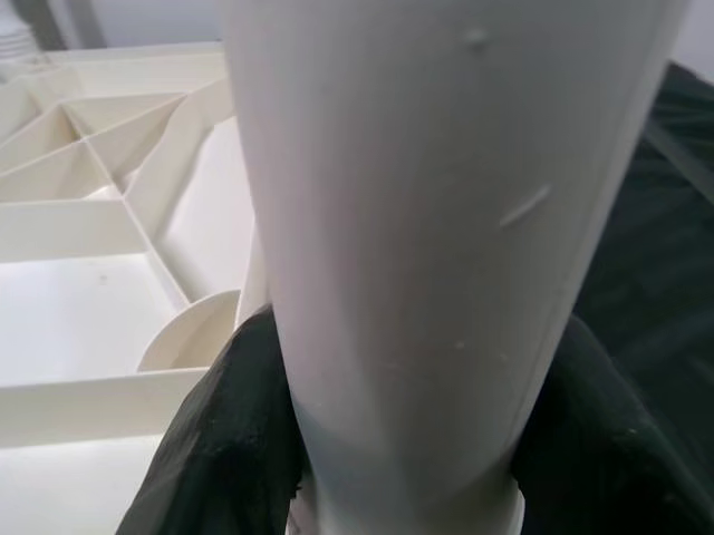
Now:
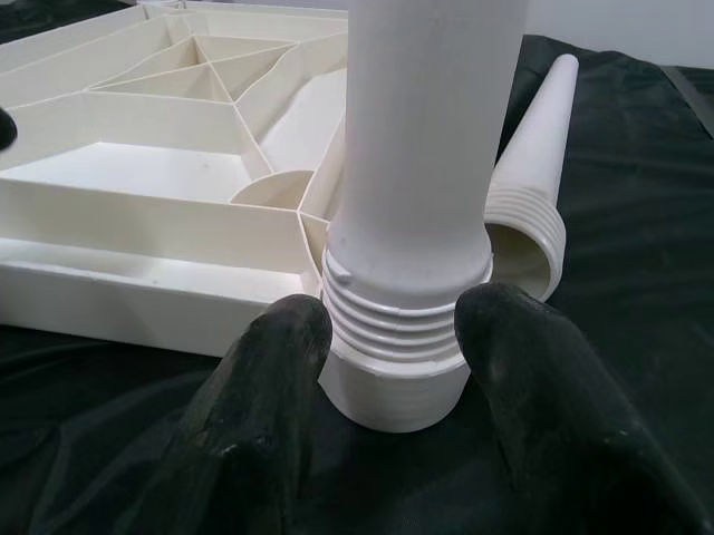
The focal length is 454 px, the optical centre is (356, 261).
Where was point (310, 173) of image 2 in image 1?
[236, 293]
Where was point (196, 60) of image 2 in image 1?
[71, 134]
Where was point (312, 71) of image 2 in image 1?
[213, 122]
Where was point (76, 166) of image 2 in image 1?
out of view
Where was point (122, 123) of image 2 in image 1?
out of view
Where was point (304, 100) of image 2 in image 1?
[209, 163]
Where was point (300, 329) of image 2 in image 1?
on the gripper
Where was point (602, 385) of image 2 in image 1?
on the gripper
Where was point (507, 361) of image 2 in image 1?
on the gripper
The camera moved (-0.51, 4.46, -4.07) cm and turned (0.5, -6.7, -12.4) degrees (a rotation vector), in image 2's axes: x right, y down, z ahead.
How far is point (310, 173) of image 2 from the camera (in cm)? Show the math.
Same point in image 1: (236, 293)
Lens distortion: small
Without the rotation = (236, 293) rotated by (-0.5, 6.7, 12.4) degrees = (287, 276)
Disparity in y = 276 − 173 = 103 px
Pixels from centre = 276 − 261 = 15 px
Depth = (focal length × move down − pixels from centre × move ahead) / disparity = (454 × 4.46 − 15 × (-4.07)) / 103 = (2024.84 − (-61.05)) / 103 = 2085.89 / 103 = 20.3 cm
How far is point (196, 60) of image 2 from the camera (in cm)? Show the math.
Same point in image 1: (71, 134)
Lens distortion: small
Without the rotation = (71, 134) rotated by (-0.5, 6.7, 12.4) degrees = (171, 96)
Disparity in y = 96 − 60 = 36 px
Pixels from centre = 96 − 261 = -165 px
Depth = (focal length × move down − pixels from centre × move ahead) / disparity = (454 × 4.46 − (-165) × (-4.07)) / 36 = (2024.84 − 671.55) / 36 = 1353.29 / 36 = 37.6 cm
